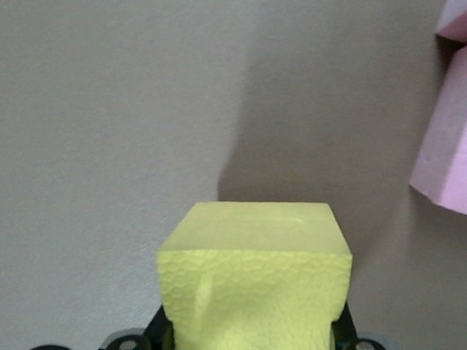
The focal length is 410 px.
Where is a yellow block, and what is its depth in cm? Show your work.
Pixel: (254, 275)
Endpoints: (166, 310), (340, 310)
Size in the image = 340 - 166 = 174 px
True size: about 5.4 cm
Depth = focal length * true size / size in the image = 410 * 5.4 / 174 = 12.7 cm
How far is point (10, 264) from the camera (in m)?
0.210
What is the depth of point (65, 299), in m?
0.211
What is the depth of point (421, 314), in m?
0.204
